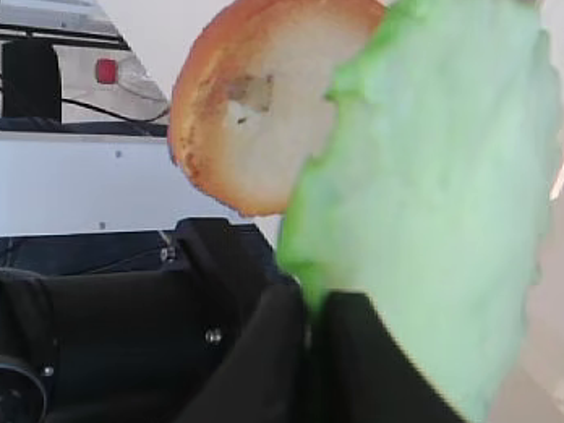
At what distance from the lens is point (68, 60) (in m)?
2.278

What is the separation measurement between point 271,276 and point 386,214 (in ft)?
1.023

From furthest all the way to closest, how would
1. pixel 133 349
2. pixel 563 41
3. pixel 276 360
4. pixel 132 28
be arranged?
pixel 132 28, pixel 133 349, pixel 563 41, pixel 276 360

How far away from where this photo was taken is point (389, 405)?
0.277 ft

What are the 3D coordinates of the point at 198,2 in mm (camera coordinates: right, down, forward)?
(-51, -127, 479)

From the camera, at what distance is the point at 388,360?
0.095 metres

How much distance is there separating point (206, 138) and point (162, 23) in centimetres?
26.9

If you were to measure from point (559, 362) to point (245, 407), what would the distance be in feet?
0.682

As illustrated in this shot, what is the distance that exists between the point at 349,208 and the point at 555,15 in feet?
0.455

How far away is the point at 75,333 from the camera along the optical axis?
410mm

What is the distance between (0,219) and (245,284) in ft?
1.910

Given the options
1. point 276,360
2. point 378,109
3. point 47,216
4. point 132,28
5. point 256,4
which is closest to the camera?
point 276,360

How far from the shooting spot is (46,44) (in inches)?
88.84

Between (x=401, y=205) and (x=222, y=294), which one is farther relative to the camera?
(x=222, y=294)

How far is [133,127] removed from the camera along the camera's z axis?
1052 millimetres

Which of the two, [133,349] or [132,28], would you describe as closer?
[133,349]

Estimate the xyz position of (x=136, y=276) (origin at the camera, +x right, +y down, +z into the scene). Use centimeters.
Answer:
(-8.2, 3.7, 45.4)

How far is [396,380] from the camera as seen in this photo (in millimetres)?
90

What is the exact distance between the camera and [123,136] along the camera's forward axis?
3.271 ft

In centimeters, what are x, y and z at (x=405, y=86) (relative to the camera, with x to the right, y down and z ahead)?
(2.2, -2.2, 14.1)

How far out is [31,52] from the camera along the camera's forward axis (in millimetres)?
2252

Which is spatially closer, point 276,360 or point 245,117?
point 276,360

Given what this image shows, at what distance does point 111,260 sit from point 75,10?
1.238 feet
